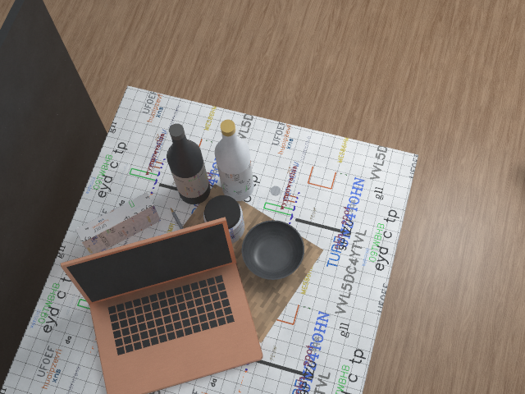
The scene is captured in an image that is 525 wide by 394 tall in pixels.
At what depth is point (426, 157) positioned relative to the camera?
249.1cm

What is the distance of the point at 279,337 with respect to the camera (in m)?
1.64

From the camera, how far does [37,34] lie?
169.1 centimetres

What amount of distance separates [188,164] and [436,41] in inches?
55.62

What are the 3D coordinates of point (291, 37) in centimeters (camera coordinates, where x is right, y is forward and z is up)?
(10.5, 269.9, 57.5)

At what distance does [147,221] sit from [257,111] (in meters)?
0.96

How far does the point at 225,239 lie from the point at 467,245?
1.06m

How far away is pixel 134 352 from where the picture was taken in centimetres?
162.9

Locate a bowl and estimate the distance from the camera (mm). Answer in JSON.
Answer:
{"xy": [272, 249], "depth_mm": 1718}

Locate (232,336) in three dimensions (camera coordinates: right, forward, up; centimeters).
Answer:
(-6.5, 163.4, -30.5)

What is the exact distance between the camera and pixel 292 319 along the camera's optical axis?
1.66m

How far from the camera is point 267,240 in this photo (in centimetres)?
172.8

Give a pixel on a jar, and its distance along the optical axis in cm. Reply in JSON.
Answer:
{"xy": [227, 210], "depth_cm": 165.4}

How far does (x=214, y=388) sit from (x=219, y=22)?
1543 millimetres

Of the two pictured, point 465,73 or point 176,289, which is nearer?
point 176,289

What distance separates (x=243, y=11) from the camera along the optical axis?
9.031ft

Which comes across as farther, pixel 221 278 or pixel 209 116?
pixel 209 116

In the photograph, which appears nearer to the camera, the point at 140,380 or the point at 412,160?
the point at 140,380

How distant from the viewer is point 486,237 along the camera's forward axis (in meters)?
2.37
